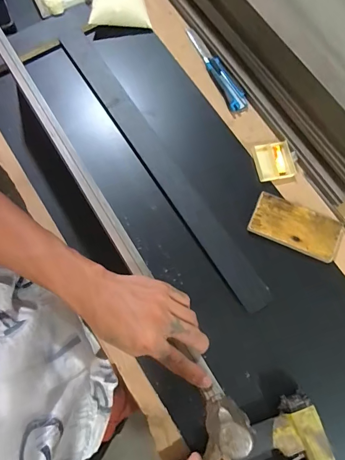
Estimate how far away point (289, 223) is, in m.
0.586
